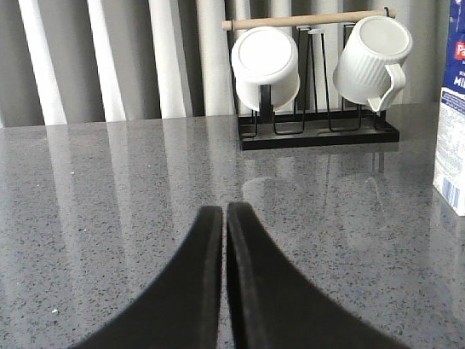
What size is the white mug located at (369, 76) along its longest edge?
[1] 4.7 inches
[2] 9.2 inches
[1]

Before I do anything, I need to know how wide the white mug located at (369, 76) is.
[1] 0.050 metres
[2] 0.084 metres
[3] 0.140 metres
[2]

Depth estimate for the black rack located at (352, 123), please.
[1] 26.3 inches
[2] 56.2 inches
[1]

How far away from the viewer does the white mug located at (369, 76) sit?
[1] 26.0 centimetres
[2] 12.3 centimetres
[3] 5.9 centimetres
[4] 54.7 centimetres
[4]

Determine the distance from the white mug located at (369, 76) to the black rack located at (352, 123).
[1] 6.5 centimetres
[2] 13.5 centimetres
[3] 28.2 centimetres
[2]

